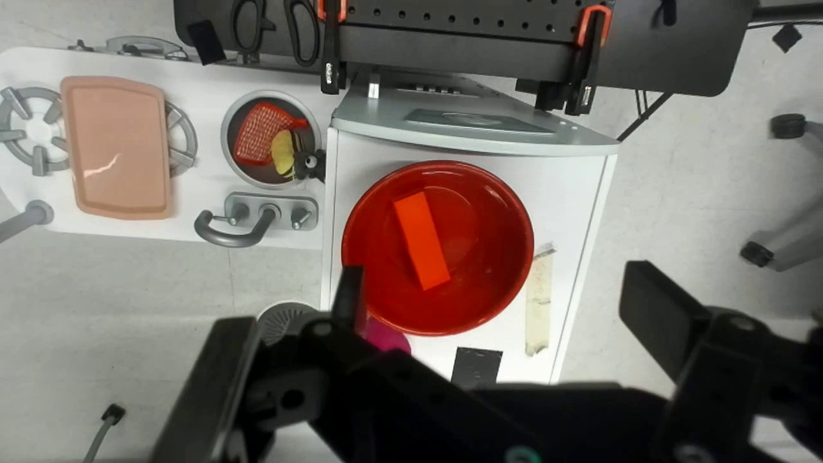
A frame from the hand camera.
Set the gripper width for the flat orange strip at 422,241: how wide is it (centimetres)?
2.9 centimetres
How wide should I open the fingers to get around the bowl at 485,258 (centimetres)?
15.8 centimetres
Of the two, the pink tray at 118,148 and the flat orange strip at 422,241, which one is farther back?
The pink tray
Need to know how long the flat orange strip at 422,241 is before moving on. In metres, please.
0.088 metres
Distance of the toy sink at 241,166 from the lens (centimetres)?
78.5 centimetres
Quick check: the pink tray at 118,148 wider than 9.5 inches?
No
